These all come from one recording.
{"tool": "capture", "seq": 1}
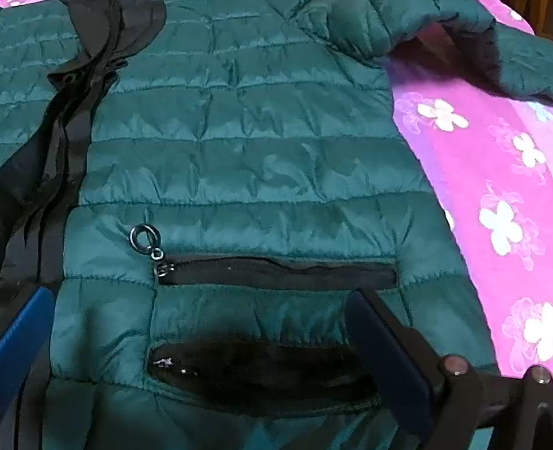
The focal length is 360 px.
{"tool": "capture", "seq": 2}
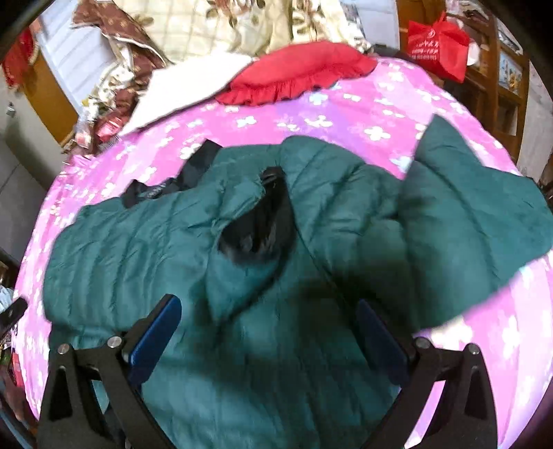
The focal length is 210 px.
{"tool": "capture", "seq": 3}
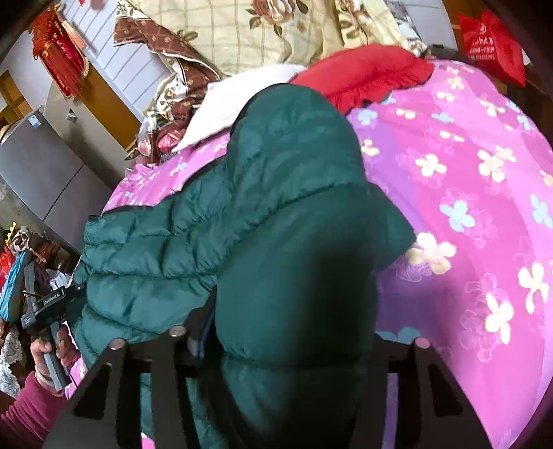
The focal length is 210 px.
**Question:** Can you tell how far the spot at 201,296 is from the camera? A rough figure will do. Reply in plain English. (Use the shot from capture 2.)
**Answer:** Its depth is about 15 centimetres.

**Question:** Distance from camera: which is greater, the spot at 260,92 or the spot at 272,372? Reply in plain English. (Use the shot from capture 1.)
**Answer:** I think the spot at 260,92.

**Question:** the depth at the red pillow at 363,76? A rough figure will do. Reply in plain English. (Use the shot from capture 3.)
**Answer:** That's 29 centimetres.

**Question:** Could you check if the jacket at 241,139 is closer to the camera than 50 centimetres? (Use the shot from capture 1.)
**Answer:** yes

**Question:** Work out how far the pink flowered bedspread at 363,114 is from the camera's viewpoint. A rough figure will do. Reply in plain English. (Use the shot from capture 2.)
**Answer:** Roughly 28 centimetres.

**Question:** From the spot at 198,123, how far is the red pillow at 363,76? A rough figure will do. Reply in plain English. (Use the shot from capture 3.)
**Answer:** Somewhere around 46 centimetres.

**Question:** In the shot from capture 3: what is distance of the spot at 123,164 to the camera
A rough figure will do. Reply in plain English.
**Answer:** Approximately 142 centimetres.

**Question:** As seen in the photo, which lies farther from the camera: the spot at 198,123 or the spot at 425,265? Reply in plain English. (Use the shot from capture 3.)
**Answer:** That's the spot at 198,123.

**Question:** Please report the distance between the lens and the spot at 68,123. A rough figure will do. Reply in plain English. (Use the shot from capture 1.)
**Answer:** 19 centimetres, roughly.

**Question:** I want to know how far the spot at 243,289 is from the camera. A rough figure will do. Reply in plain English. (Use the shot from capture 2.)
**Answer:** Maybe 14 centimetres.

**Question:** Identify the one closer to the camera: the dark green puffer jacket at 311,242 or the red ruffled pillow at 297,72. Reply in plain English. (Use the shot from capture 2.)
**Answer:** The dark green puffer jacket is the nearer one.

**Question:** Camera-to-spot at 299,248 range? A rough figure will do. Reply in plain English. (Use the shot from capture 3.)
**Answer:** 8 centimetres or so.

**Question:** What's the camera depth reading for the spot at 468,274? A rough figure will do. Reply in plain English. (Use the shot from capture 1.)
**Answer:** About 16 centimetres from the camera.

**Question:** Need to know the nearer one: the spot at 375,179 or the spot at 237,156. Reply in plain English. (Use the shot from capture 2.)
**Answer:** The nearer one is the spot at 375,179.

